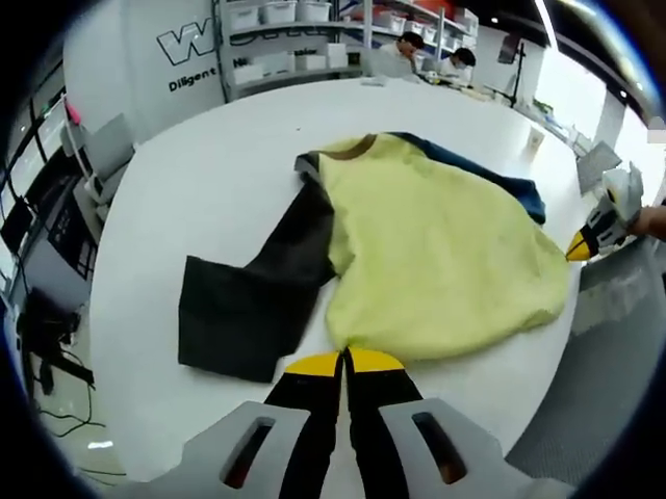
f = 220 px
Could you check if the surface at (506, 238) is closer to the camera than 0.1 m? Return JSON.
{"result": false}
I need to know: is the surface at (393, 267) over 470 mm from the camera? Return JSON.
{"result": false}
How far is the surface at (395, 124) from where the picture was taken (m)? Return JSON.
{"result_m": 0.454}
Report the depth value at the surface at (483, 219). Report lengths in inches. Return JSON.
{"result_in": 9.0}
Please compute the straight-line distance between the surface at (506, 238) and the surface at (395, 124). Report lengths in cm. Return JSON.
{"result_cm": 38.1}
